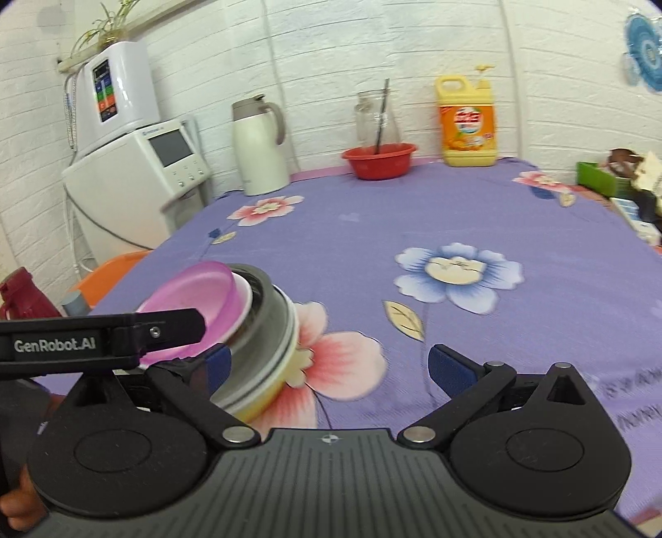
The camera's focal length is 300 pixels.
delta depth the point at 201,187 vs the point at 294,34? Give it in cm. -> Behind the point at 294,34, at a greater camera distance, sits the point at 201,187, by 25.3 cm.
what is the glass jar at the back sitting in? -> It's sitting in a red plastic bowl.
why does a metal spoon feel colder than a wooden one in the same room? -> Metal conducts heat away from your hand faster than wood does.
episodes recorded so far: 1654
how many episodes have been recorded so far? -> 1654 episodes
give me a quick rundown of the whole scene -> A two-jaw black gripper is in the foreground, facing a table covered with a purple floral cloth. A stack of bowls sits on the left of the table, with a thermos-style jug, a glass jar and a yellow pump bottle further back. Behind it all is a white painted brick wall, with white appliances stacked at the left.
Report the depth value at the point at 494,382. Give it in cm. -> The estimated depth of the point at 494,382 from the camera is 7.7 cm.
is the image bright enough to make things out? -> Yes, the scene is brightly and fairly evenly lit.
